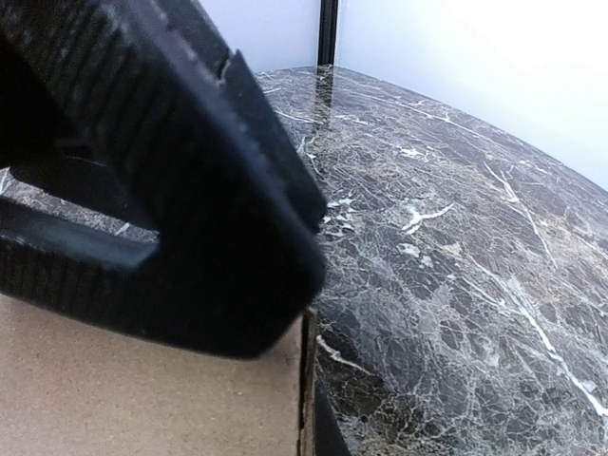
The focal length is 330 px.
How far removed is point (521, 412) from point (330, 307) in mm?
123

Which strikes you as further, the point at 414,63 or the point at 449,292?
the point at 414,63

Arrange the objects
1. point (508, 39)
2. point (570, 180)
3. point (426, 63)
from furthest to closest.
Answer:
point (426, 63)
point (508, 39)
point (570, 180)

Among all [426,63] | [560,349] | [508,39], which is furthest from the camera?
[426,63]

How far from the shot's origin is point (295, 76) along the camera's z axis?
1.880 feet

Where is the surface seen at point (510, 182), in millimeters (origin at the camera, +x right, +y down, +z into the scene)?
(236, -50, 300)

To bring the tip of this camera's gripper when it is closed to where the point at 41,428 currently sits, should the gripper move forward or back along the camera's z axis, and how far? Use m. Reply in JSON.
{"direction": "back", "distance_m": 0.024}

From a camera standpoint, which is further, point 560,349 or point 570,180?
point 570,180

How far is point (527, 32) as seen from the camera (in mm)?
354

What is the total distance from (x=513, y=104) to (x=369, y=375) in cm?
51.0

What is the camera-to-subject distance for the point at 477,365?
0.146 metres

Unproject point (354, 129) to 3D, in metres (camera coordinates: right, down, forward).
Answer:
(0.071, -0.118, 0.372)

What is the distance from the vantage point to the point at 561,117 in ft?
1.195

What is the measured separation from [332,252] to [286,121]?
230 millimetres

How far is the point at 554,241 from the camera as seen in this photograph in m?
0.227

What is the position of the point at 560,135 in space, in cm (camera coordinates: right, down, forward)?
(41.4, -14.6, 37.5)

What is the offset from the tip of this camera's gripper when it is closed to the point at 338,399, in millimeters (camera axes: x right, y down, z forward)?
(20, 26, 41)

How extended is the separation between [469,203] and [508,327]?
5.22 inches

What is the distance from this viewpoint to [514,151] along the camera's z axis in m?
0.371

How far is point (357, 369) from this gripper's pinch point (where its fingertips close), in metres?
0.063

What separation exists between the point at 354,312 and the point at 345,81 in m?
0.510

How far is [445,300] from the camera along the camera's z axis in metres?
0.180

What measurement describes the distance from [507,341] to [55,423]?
219 mm

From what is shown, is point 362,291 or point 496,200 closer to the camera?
point 362,291

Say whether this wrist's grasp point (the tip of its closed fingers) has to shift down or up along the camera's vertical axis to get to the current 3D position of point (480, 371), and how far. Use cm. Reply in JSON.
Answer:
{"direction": "down", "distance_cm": 2.4}

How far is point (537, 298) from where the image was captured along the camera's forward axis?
0.179 m

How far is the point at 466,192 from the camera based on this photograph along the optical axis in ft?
0.911
